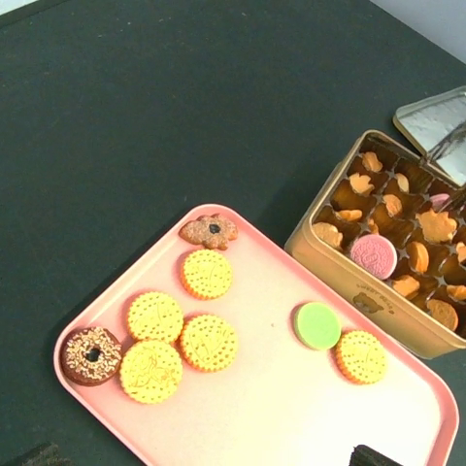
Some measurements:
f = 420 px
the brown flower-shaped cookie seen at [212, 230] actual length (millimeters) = 49
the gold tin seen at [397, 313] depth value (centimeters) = 37.8
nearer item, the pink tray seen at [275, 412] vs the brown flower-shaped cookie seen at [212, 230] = pink tray
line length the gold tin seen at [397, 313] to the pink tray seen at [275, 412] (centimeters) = 14.2
